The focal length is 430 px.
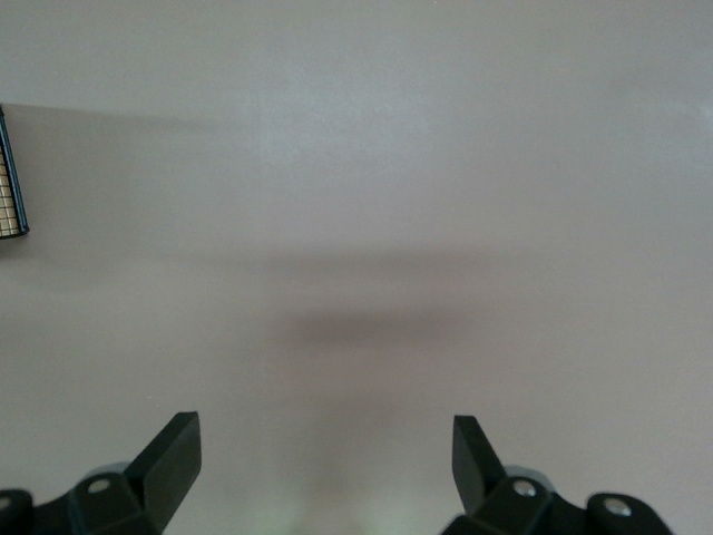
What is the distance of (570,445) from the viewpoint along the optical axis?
0.613 m

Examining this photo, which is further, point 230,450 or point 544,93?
point 230,450

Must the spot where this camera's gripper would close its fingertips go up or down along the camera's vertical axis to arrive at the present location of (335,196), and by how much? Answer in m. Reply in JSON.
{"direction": "up", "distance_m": 0.149}

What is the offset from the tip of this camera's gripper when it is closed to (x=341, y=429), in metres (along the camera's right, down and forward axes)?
(-0.014, 0.164, 0.437)

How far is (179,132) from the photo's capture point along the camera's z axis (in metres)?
0.515

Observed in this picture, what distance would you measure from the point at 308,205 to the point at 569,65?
0.355m

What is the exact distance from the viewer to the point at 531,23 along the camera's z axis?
498mm

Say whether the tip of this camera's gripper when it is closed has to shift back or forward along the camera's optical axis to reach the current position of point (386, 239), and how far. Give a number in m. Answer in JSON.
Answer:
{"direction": "forward", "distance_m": 0.383}

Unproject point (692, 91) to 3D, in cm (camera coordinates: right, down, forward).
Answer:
(40.3, -21.5, 51.7)

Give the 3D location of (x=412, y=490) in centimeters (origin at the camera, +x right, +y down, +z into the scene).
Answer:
(7.8, 32.2, 62.3)

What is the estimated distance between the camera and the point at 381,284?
55.8cm

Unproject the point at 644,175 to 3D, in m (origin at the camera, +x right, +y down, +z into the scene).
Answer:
(0.358, -0.118, 0.537)

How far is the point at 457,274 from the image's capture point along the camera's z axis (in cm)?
55.9

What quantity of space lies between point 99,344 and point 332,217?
0.354 metres

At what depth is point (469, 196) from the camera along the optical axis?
1.766ft

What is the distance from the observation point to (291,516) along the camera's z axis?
2.059ft

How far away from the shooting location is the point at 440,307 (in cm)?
56.7

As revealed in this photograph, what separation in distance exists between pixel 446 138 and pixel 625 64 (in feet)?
0.752

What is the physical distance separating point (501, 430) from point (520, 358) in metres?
0.111

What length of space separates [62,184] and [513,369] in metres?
0.626

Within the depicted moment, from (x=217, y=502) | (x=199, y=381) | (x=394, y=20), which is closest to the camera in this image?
(x=394, y=20)

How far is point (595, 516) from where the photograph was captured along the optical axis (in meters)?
0.095

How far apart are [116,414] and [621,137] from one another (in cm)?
75.3

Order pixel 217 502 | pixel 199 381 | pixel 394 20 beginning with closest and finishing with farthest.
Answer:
1. pixel 394 20
2. pixel 199 381
3. pixel 217 502

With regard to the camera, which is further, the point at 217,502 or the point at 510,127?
the point at 217,502

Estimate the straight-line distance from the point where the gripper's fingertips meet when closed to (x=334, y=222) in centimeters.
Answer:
39.6
